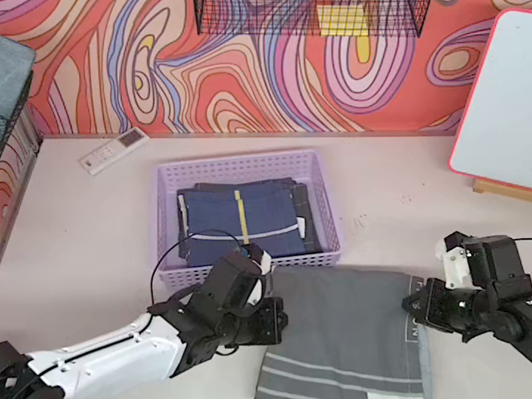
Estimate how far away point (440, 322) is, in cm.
77.3
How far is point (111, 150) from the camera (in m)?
1.18
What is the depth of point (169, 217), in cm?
107.7
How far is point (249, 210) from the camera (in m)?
1.05
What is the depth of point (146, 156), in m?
1.19
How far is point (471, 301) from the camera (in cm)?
73.7
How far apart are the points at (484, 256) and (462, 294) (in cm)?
8.6
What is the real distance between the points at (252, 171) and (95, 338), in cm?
60.5
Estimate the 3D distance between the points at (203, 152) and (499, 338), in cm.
74.4
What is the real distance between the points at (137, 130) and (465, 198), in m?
0.72
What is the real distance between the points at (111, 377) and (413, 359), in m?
0.51
